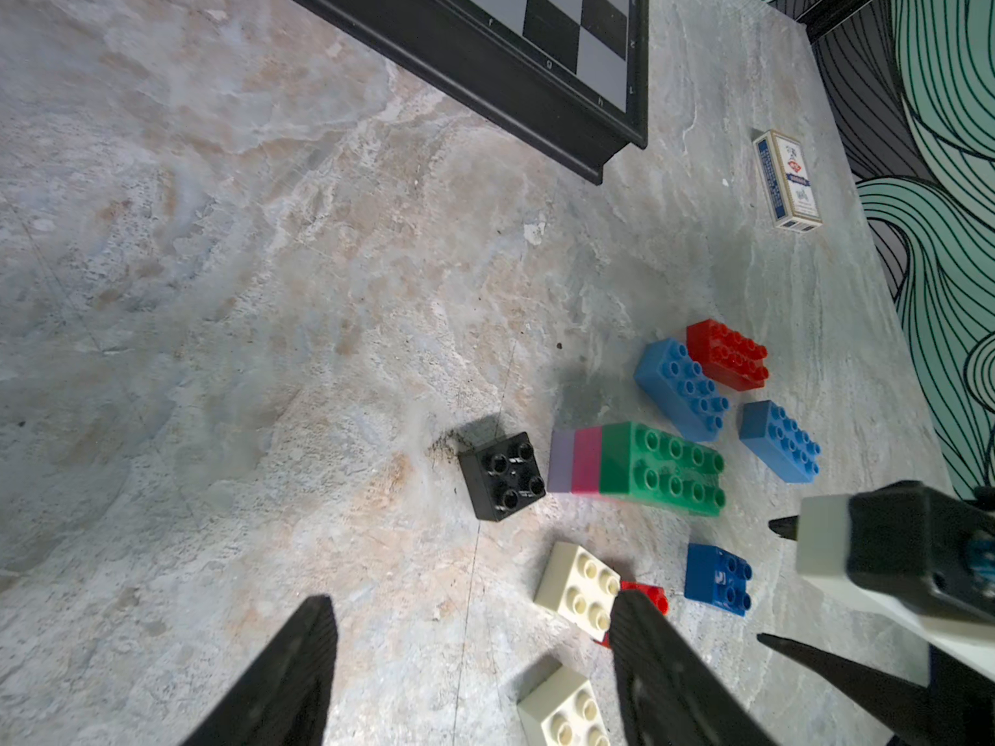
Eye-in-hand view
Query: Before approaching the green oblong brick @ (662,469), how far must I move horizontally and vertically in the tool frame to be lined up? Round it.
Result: Right 4in and down 2in.
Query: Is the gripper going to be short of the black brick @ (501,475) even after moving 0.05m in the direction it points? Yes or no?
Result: Yes.
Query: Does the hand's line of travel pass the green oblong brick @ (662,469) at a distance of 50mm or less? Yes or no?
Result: No.
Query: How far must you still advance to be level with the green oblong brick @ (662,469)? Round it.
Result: 4in.
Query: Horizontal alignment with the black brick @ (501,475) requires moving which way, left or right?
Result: Right.
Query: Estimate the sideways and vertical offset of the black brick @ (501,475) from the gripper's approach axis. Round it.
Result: Right 1in and down 2in.
